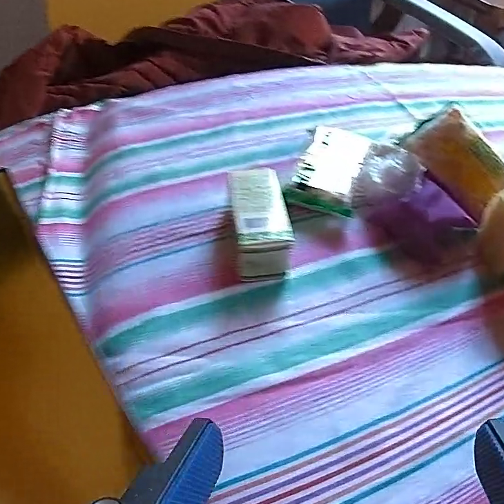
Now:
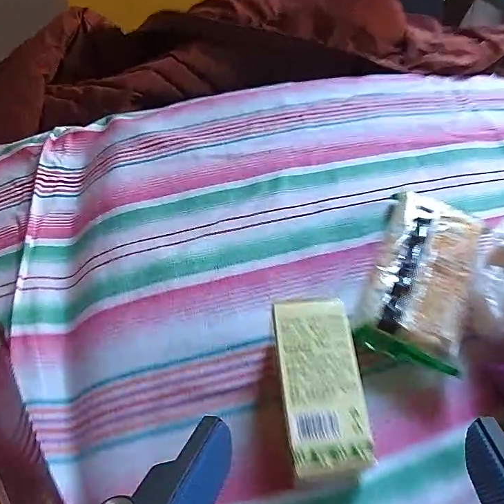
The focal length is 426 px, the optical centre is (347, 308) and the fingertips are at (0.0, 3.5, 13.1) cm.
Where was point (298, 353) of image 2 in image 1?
[243, 190]
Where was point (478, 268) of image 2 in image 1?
[366, 161]
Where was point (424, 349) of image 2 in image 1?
[329, 201]
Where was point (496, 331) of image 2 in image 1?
[378, 190]
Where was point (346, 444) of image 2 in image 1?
[273, 231]
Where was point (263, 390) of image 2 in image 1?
[223, 231]
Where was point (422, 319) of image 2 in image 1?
[326, 184]
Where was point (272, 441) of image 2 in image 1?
[226, 258]
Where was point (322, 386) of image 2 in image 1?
[259, 205]
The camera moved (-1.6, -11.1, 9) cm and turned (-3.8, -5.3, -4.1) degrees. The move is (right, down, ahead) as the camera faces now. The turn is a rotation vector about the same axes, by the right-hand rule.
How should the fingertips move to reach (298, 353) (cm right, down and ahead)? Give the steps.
In image 1: (243, 190)
Lens distortion: small
With the camera's turn undone = (243, 190) rotated by (3.8, 5.3, 4.1) degrees = (292, 155)
Parallax in y = 155 - 353 = -198 px
Pixels from centre = 155 - 308 = -153 px
Depth = (focal length · move down - pixels from centre · move ahead) / parallax = (426 · (-11.1) - (-153) · 9) / (-198) = (-4728.6 - (-1377)) / (-198) = -3351.6 / (-198) = 16.9 cm
Right of the camera = (x - centre x) · depth / focal length = (298 - 347) · 16.9 / 426 = -1.9 cm
Down from the camera = (y - centre y) · depth / focal length = (353 - 308) · 16.9 / 426 = 1.8 cm
Offset = (right, down, depth) - fingertips = (-1.9, 1.8, 16.9) - (0.0, 3.5, 13.1) = (-1.9, -1.7, 3.8) cm
Between the fingers? no
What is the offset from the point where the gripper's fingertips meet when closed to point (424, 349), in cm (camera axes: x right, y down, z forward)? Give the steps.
In image 1: (329, 201)
Lens distortion: small
With the camera's turn undone = (329, 201) rotated by (3.8, 5.3, 4.1) degrees = (377, 171)
Parallax in y = 171 - 349 = -178 px
Pixels from centre = 171 - 308 = -137 px
Depth = (focal length · move down - pixels from centre · move ahead) / parallax = (426 · (-11.1) - (-137) · 9) / (-178) = (-4728.6 - (-1233)) / (-178) = -3495.6 / (-178) = 19.6 cm
Right of the camera = (x - centre x) · depth / focal length = (424 - 347) · 19.6 / 426 = 3.5 cm
Down from the camera = (y - centre y) · depth / focal length = (349 - 308) · 19.6 / 426 = 1.9 cm
Offset = (right, down, depth) - fingertips = (3.5, 1.9, 19.6) - (0.0, 3.5, 13.1) = (3.5, -1.6, 6.5) cm
Between the fingers? no
